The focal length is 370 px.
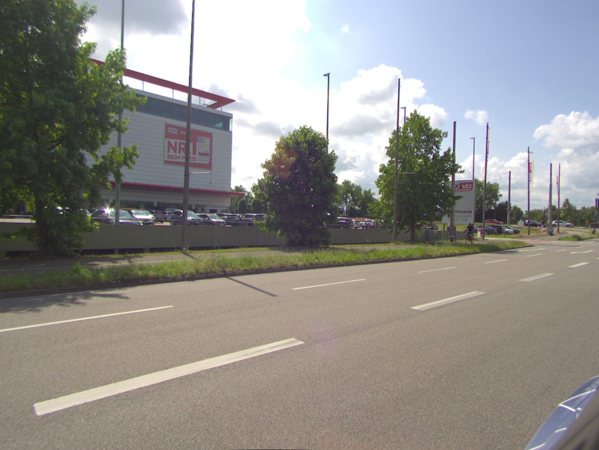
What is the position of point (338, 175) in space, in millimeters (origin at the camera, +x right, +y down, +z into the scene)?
(2074, -2587, 20378)

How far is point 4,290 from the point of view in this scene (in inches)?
284

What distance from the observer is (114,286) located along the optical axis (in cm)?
857

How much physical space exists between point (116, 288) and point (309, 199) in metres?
12.6

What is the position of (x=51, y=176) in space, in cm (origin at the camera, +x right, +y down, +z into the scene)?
(-751, -141, 1071)

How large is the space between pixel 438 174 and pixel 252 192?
54.4 feet

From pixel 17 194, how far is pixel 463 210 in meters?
36.3

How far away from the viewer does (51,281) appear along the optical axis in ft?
26.0

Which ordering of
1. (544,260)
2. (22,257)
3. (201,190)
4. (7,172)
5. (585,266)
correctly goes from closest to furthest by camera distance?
1. (7,172)
2. (22,257)
3. (585,266)
4. (544,260)
5. (201,190)

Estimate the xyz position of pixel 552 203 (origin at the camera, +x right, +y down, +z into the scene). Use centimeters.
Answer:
(3537, -294, 5496)

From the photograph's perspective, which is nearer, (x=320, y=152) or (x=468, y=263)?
(x=468, y=263)

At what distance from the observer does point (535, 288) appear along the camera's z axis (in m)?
9.41

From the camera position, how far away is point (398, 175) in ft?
87.9

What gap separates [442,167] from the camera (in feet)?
94.8

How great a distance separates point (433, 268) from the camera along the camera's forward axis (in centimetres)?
1388

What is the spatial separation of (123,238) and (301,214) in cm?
981

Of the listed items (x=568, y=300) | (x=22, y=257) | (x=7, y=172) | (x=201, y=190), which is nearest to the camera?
(x=568, y=300)

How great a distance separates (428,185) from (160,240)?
799 inches

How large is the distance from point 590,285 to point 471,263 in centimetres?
577

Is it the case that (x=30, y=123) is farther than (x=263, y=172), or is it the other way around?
(x=263, y=172)

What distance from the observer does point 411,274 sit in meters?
12.0

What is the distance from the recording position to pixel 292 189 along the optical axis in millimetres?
20853

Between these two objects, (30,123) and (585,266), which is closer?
(30,123)
